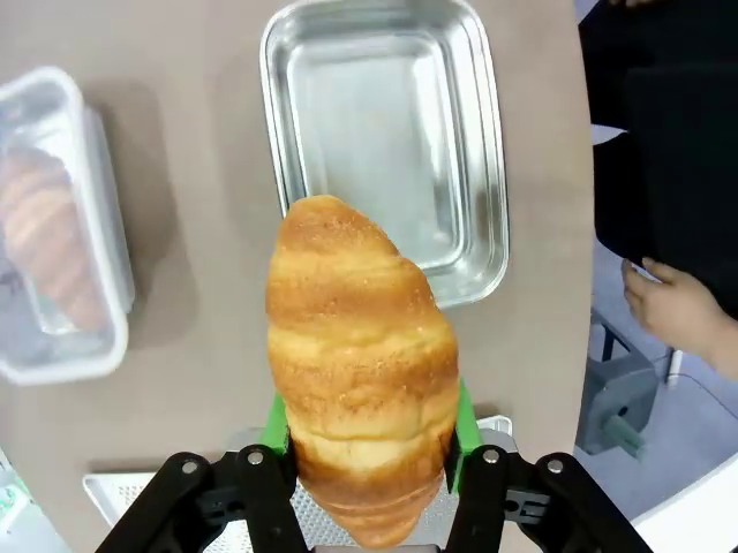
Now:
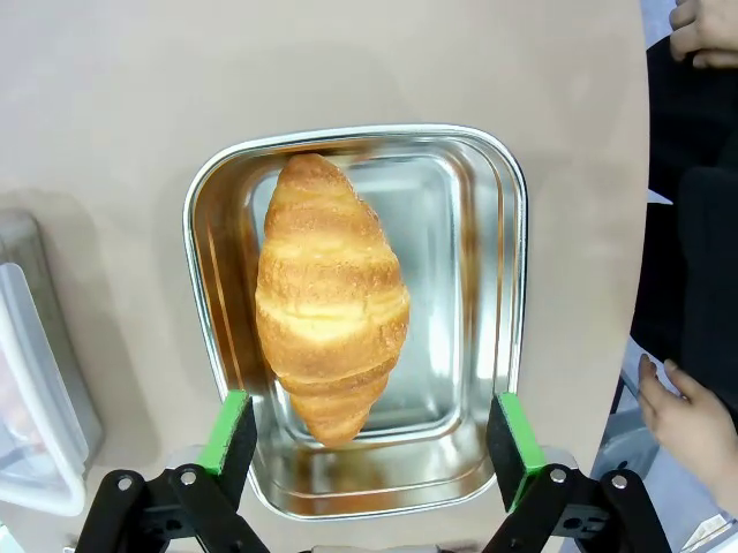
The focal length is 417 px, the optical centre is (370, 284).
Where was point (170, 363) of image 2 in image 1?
[216, 214]
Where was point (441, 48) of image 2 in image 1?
out of view
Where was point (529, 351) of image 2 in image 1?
[512, 189]
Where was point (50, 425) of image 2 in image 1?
[108, 255]
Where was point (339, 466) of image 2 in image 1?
hidden
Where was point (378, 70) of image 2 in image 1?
out of view
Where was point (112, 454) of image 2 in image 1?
[148, 330]
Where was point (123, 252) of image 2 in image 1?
[183, 121]
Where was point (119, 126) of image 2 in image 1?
[185, 27]
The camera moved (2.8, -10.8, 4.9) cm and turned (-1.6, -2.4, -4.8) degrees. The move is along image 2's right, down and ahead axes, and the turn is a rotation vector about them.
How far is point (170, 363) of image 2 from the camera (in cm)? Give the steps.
Same point in image 1: (216, 214)
Lens distortion: too large to triangulate
Depth ≈ 21.8 cm
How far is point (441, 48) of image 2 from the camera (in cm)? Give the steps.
Same point in image 1: out of view, so can't triangulate
Depth ≈ 17.5 cm
